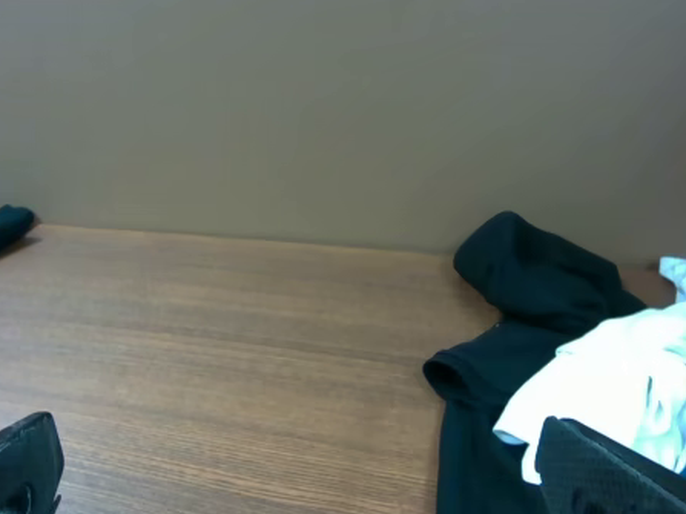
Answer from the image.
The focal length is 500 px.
Could you estimate how far the spot at pixel (89, 341) is from the camera?
Answer: The camera is 17.3 inches from the spot at pixel (89, 341).
From where the camera is, is the spot at pixel (591, 198) the more distant one compared to the spot at pixel (264, 457)? Yes or no?
Answer: Yes.
Find the distance between the spot at pixel (591, 198) and the spot at pixel (197, 286).
Answer: Roughly 17.6 inches in a straight line.
Can you estimate how far the spot at pixel (504, 284) is from the spot at pixel (149, 387)?
Answer: Just about 12.9 inches.
Quick one: depth of the spot at pixel (149, 387)?
Answer: Its depth is about 15.1 inches.
